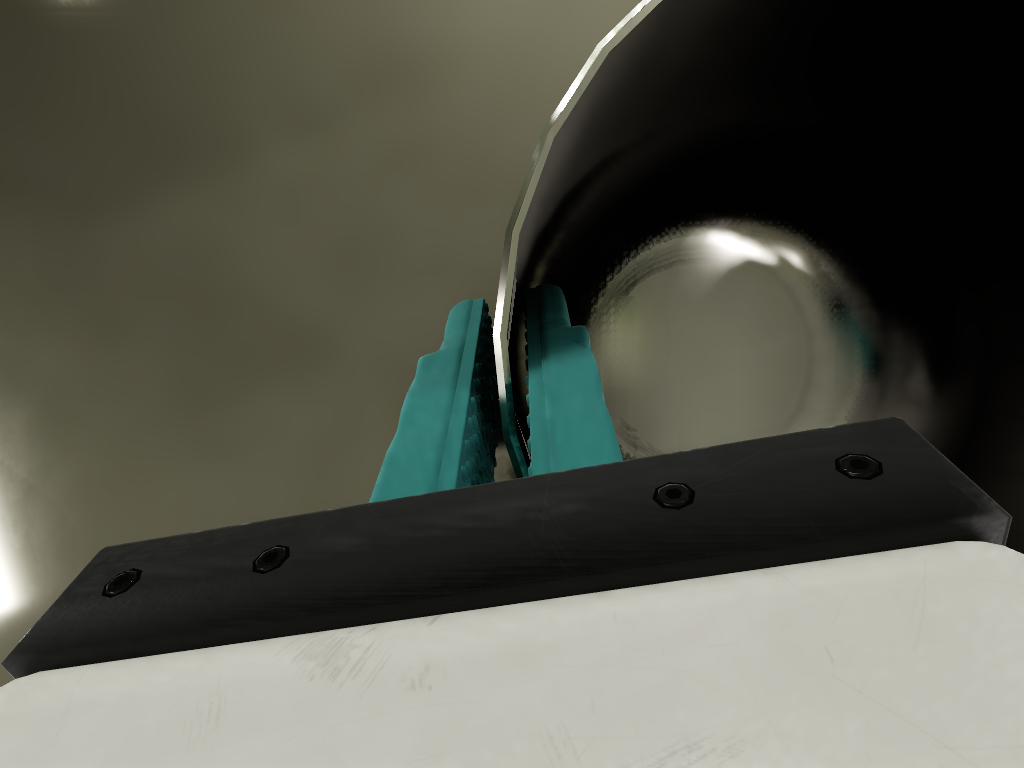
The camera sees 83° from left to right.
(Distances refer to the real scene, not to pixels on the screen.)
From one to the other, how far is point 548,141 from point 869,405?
0.756 ft

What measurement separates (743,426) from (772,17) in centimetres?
18.3

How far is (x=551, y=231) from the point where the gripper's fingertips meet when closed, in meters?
0.07

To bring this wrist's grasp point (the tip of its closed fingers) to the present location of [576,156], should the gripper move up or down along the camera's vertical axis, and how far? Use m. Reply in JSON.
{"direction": "up", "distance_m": 0.055}

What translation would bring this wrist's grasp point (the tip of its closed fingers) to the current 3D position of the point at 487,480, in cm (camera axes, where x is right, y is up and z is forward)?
(-0.6, -3.9, -5.7)

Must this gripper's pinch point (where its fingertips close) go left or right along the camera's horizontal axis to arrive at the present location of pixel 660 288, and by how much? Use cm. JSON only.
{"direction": "right", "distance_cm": 7.4}

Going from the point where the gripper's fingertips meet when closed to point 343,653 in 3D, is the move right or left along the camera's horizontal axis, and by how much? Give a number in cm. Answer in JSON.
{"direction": "left", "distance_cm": 1.7}

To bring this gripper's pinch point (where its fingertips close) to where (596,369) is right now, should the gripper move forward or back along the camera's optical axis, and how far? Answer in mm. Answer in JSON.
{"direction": "back", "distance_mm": 62}

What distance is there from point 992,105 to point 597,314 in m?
0.16

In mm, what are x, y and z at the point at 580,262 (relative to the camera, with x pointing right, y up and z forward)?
(32, 57, 274)

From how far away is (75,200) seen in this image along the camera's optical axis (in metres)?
0.36

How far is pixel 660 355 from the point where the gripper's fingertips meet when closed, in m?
0.13

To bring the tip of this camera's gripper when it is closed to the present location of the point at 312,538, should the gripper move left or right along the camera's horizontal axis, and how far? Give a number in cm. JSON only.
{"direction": "left", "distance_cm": 2.6}

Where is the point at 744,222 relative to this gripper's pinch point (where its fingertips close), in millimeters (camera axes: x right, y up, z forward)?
(113, 60, 97)

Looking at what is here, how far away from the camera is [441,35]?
34.5 cm

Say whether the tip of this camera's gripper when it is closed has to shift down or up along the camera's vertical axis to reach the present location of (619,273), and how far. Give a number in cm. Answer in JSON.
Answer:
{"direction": "up", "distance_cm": 3.7}

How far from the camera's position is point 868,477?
64mm

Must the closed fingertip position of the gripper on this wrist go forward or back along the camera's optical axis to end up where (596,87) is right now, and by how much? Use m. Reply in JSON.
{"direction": "back", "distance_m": 0.046}

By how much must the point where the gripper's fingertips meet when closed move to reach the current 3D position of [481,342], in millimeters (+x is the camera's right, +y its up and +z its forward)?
(-8, -7, -29)

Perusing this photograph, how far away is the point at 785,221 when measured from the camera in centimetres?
27.8
